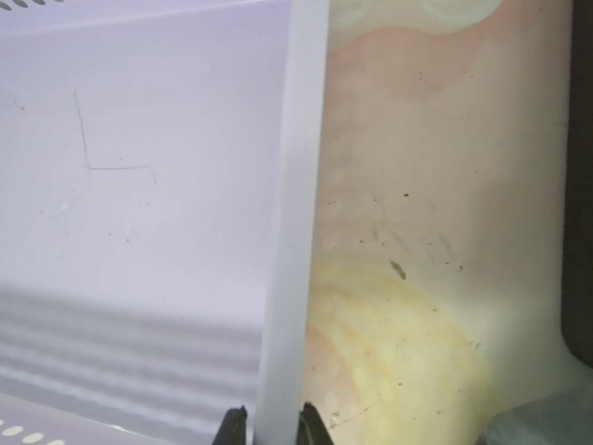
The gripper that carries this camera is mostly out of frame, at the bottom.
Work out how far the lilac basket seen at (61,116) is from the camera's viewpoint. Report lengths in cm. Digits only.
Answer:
20.7
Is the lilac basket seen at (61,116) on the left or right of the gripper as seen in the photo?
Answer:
left
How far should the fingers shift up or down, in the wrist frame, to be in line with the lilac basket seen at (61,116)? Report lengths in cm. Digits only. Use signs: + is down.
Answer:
-5.9
